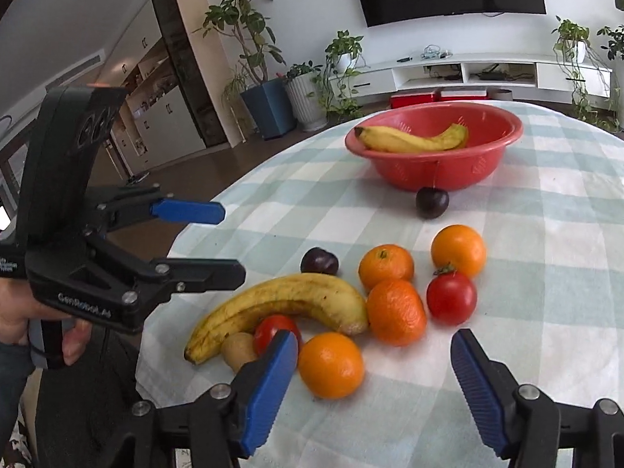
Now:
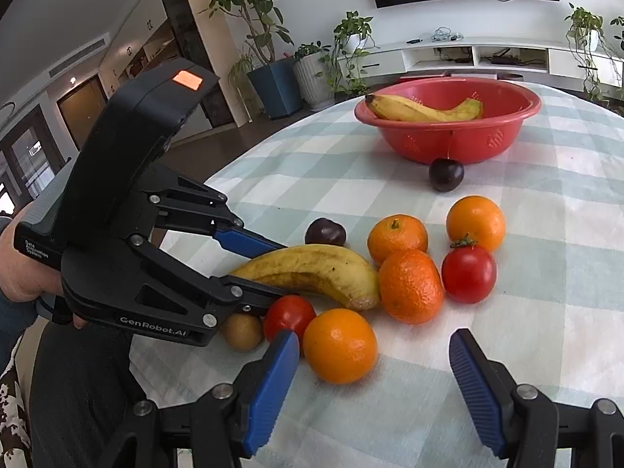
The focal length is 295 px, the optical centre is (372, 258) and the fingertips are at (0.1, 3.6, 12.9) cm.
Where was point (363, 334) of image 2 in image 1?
[352, 355]
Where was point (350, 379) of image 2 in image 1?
[342, 393]
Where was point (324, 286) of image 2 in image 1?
[317, 313]
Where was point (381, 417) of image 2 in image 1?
[373, 428]
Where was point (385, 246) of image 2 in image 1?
[374, 274]
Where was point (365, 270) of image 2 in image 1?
[354, 298]
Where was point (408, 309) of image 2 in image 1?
[395, 333]
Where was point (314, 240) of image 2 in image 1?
[308, 269]
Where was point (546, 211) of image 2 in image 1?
[527, 233]
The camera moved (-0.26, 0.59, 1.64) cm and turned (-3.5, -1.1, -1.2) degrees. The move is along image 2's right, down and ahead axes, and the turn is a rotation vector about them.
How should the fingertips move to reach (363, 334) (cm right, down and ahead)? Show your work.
Same point in image 1: (352, 355)
Lens distortion: small
With the camera's turn undone = (352, 355) rotated by (3.5, 1.1, 1.2) degrees = (356, 335)
Disparity in x = 356 - 363 = -7 px, too small to triangulate
Depth by eye ~ 13.6 cm
Right of the camera = (x - centre x) * depth / focal length = (363 - 372) * 13.6 / 295 = -0.4 cm
Down from the camera = (y - centre y) * depth / focal length = (334 - 258) * 13.6 / 295 = 3.5 cm
From the fingertips = (right, down, depth) - fingertips = (-0.4, 3.5, 13.6) - (0.1, 3.6, 12.9) = (-0.5, -0.1, 0.7) cm
Is that point where the fingertips would close? maybe
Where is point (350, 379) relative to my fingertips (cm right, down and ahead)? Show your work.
Same point in image 1: (342, 393)
Lens distortion: small
With the camera's turn undone = (342, 393) rotated by (3.5, 1.1, 1.2) degrees = (346, 371)
Disparity in y = 371 - 379 = -8 px, too small to triangulate
Depth by eye ~ 13.0 cm
Right of the camera ~ -1.0 cm
Down from the camera ~ 5.7 cm
From the fingertips = (right, down, depth) - fingertips = (-1.0, 5.7, 13.0) - (0.1, 3.6, 12.9) = (-1.1, 2.1, 0.1) cm
Is that point where the fingertips would close? no
